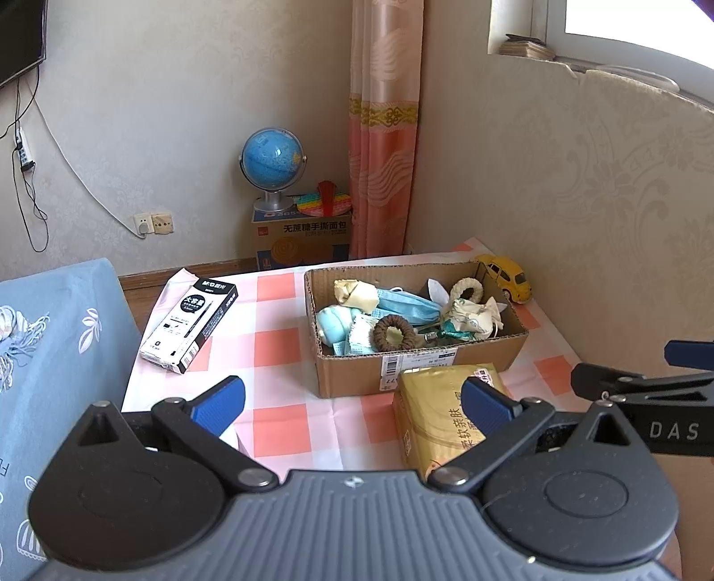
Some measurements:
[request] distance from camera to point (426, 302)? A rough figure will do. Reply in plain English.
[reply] Close to 0.39 meters.
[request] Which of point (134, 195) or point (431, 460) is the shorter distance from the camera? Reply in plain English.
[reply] It's point (431, 460).
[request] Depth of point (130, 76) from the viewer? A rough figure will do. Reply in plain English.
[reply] Estimated at 0.80 meters.
